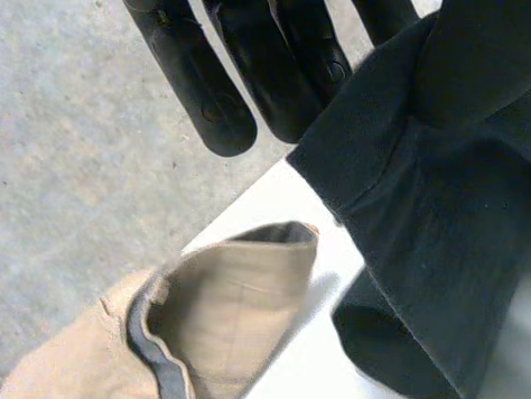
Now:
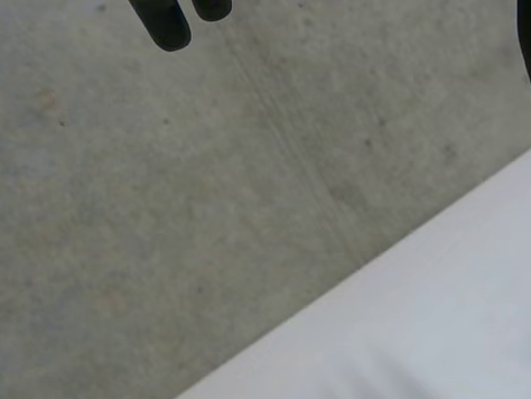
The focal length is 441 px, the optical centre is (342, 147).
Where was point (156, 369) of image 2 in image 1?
[150, 238]
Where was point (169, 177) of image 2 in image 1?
[117, 62]
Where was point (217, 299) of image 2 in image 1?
[193, 171]
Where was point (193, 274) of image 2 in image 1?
[164, 151]
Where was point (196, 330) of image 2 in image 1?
[179, 200]
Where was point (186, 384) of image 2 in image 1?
[181, 247]
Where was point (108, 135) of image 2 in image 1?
[39, 25]
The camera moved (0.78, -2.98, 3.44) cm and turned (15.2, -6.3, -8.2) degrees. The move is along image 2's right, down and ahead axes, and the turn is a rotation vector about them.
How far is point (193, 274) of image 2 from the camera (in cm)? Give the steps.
In image 1: (164, 151)
Lens distortion: small
With the camera's turn undone = (164, 151) rotated by (-15.2, 6.3, 8.2) degrees = (207, 246)
Disparity in y = 246 − 274 = -28 px
Pixels from centre = 246 − 147 = 99 px
Depth = (focal length × move down − pixels from centre × move ahead) ÷ disparity = (441 × (-2.98) − 99 × 3.44) ÷ (-28) = (-1314.18 − 340.56) ÷ (-28) = -1654.74 ÷ (-28) = 59.1 cm
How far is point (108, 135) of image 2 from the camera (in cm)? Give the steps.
In image 1: (39, 25)
Lens distortion: small
With the camera's turn undone = (39, 25) rotated by (-15.2, 6.3, 8.2) degrees = (127, 114)
Disparity in y = 114 − 135 = -21 px
Pixels from centre = 114 − 147 = -33 px
Depth = (focal length × move down − pixels from centre × move ahead) ÷ disparity = (441 × (-2.98) − (-33) × 3.44) ÷ (-21) = (-1314.18 − (-113.52)) ÷ (-21) = -1200.66 ÷ (-21) = 57.2 cm
